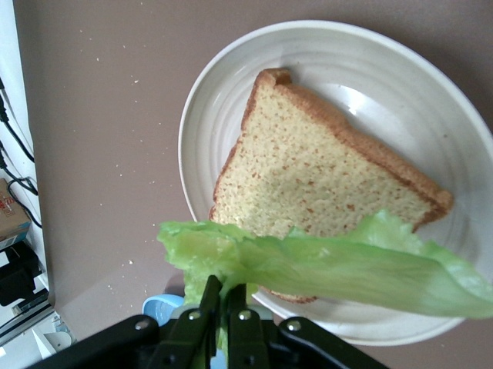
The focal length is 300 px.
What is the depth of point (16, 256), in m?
0.854
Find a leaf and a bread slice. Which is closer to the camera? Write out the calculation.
Leaf: at (347, 265), depth: about 14.1 cm
Bread slice: at (308, 192), depth: about 17.2 cm
Comparison: 14.1 < 17.2
Answer: leaf
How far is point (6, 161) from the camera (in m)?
0.649
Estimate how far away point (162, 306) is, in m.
0.407
